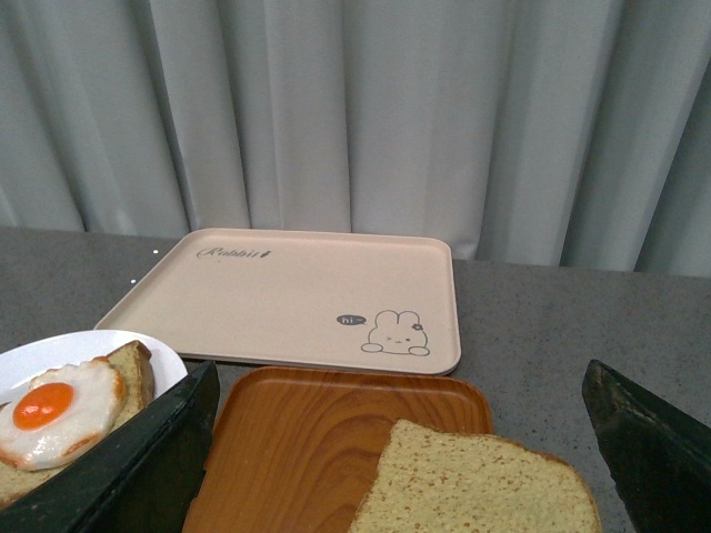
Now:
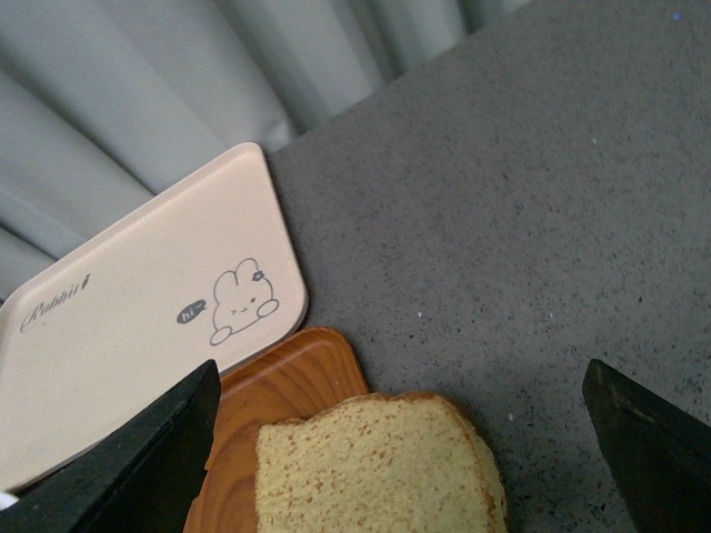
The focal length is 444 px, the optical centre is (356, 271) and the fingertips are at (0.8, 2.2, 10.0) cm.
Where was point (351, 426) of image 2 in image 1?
[487, 453]
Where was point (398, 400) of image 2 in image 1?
[536, 453]
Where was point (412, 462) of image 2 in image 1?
[537, 498]
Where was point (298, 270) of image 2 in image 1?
[457, 341]
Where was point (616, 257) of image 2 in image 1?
out of view
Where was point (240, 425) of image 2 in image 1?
[369, 413]
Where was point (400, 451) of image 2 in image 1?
[527, 486]
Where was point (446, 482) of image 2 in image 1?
[563, 523]
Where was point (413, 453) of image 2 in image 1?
[539, 493]
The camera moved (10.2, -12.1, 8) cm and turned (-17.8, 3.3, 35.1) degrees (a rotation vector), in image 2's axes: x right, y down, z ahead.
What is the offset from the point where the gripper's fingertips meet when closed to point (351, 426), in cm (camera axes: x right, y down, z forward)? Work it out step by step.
In image 1: (487, 453)
Lens distortion: small
Corrected for the turn = (487, 453) rotated by (17.8, -3.3, -35.1) degrees = (491, 220)
Disparity in y = 220 - 426 = -206 px
Pixels from centre = 220 - 271 = -51 px
Depth = (focal length * move down - pixels from centre * move ahead) / disparity = (444 * (-12.1) - (-51) * 8) / (-206) = (-5372.4 - (-408)) / (-206) = -4964.4 / (-206) = 24.1 cm
Right of the camera = (x - centre x) * depth / focal length = (351 - 356) * 24.1 / 444 = -0.3 cm
Down from the camera = (y - centre y) * depth / focal length = (426 - 271) * 24.1 / 444 = 8.4 cm
From the fingertips = (right, down, depth) - fingertips = (-0.3, 8.4, 24.1) - (0.8, 2.2, 10.0) = (-1.1, 6.2, 14.1) cm
Would closing now pinch that exact spot? no
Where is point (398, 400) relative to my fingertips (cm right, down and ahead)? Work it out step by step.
In image 1: (536, 453)
Lens distortion: small
Corrected for the turn = (536, 453) rotated by (17.8, -3.3, -35.1) degrees = (530, 193)
Disparity in y = 193 - 400 = -207 px
Pixels from centre = 193 - 271 = -78 px
Depth = (focal length * move down - pixels from centre * move ahead) / disparity = (444 * (-12.1) - (-78) * 8) / (-207) = (-5372.4 - (-624)) / (-207) = -4748.4 / (-207) = 22.9 cm
Right of the camera = (x - centre x) * depth / focal length = (398 - 356) * 22.9 / 444 = 2.2 cm
Down from the camera = (y - centre y) * depth / focal length = (400 - 271) * 22.9 / 444 = 6.7 cm
From the fingertips = (right, down, depth) - fingertips = (2.2, 6.7, 22.9) - (0.8, 2.2, 10.0) = (1.4, 4.5, 12.9) cm
Would closing now pinch that exact spot? no
